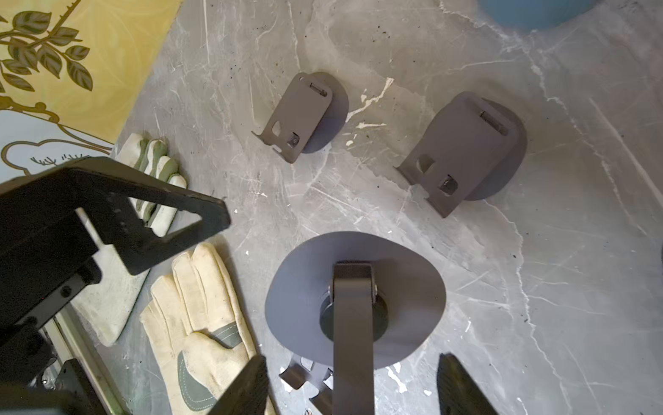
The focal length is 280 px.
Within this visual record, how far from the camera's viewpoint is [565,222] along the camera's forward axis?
205mm

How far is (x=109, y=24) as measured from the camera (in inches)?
17.80

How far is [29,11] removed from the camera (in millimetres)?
405

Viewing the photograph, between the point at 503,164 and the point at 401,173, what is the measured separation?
84 millimetres

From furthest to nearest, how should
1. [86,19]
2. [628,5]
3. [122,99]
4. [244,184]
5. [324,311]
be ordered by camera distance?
1. [122,99]
2. [86,19]
3. [244,184]
4. [628,5]
5. [324,311]

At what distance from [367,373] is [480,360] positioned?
0.173 meters

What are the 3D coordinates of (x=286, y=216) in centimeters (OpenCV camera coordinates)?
(-4.7, 1.0, 31.4)

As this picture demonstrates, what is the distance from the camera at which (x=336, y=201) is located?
0.954ft

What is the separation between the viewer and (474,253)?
229 mm

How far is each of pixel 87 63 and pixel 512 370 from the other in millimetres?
652

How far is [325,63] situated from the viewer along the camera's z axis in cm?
31.9

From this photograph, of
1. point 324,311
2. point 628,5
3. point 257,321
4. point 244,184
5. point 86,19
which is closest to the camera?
point 324,311

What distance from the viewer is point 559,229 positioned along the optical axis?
0.677 feet

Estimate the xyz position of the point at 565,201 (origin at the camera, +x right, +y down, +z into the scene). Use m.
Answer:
(0.178, -0.004, 0.207)

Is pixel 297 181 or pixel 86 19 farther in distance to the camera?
pixel 86 19

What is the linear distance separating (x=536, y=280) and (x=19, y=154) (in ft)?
2.279

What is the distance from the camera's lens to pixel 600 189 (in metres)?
0.198

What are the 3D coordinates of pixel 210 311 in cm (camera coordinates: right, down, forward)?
(-13.4, 10.9, 32.7)

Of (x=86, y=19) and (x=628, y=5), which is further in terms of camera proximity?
(x=86, y=19)

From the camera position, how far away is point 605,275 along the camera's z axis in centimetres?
19.1

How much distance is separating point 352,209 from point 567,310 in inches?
7.28

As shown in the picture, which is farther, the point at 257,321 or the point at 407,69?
the point at 257,321

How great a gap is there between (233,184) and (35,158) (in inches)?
14.74
